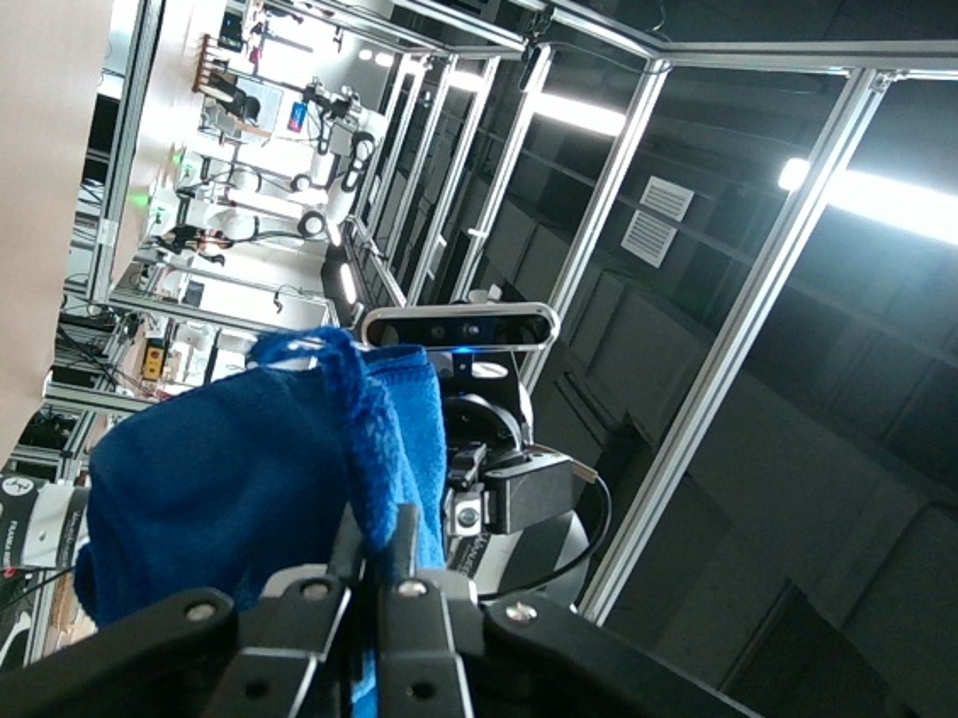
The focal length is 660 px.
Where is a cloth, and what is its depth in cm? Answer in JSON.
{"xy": [223, 484], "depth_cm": 16.4}
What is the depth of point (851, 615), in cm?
225.1
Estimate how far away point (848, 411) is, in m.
2.60
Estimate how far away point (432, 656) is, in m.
0.09
